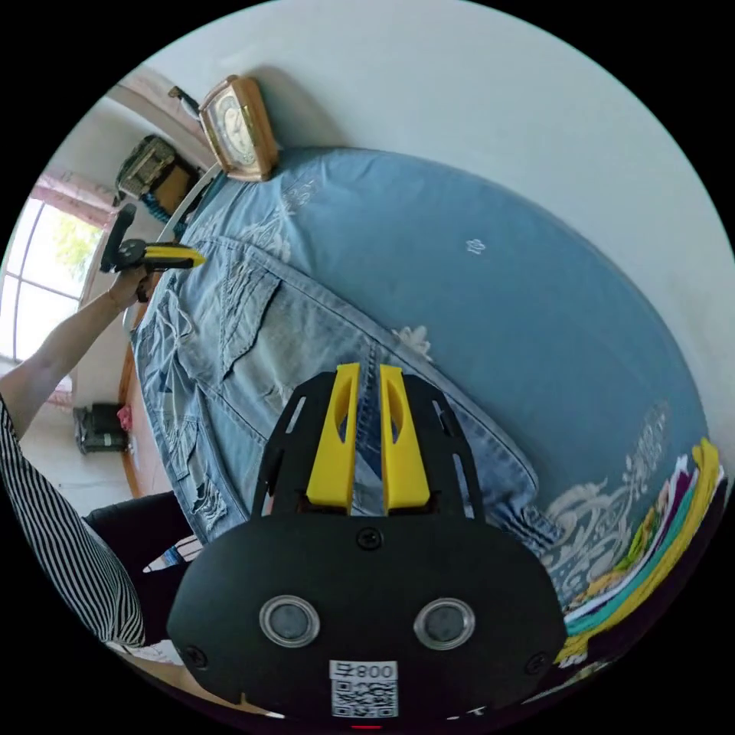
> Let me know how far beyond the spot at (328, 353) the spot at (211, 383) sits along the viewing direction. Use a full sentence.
Along the optical axis, the spot at (211, 383) is offset behind the spot at (328, 353) by 7.2 cm.
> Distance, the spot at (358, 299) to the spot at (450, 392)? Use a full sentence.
Measured in 3D, the distance from the spot at (358, 299) to the spot at (450, 392) is 15.4 cm.
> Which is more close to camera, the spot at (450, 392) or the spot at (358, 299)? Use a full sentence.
Of the spot at (450, 392) and the spot at (358, 299), the one in front from the camera's view is the spot at (450, 392).
